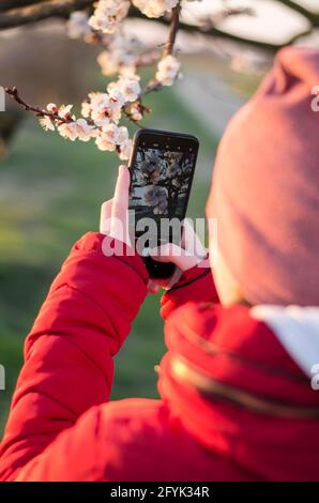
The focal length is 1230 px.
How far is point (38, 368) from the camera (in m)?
1.04
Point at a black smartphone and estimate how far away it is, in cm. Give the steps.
Position in the image: (160, 189)
Edge pixels: (153, 277), (165, 131)
Apparent size = √((165 - 153)² + (277 - 131)²) = 146 px
True size ≈ 14.6 cm
Distance = focal length · true size / apparent size = 1230 · 14.6 / 146 = 123.0 cm
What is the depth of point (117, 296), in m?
1.07
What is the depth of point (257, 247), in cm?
95.1
